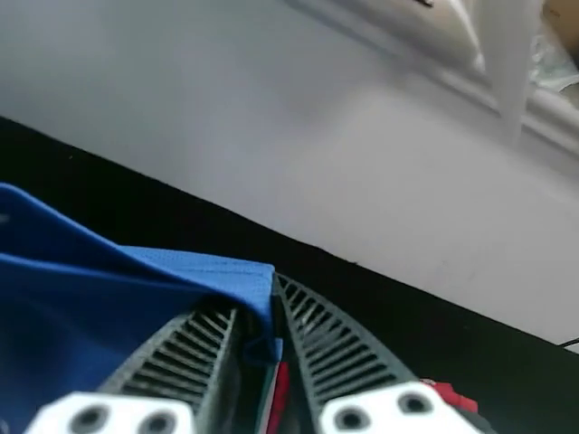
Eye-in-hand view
Measured in 3D, the distance from the spot at pixel (565,288) to the spot at pixel (391,289) is 19.8 centimetres.
Along the camera's viewing axis, the spot at pixel (301,360) is 9.2 centimetres out.
The camera's distance to the spot at pixel (368,169) comes out to 40.6 centimetres.
The spot at pixel (172,228) and the spot at pixel (301,360) sit about 35.1 centimetres from each other.
The spot at pixel (391,289) lies at roughly 47.3 centimetres from the camera.
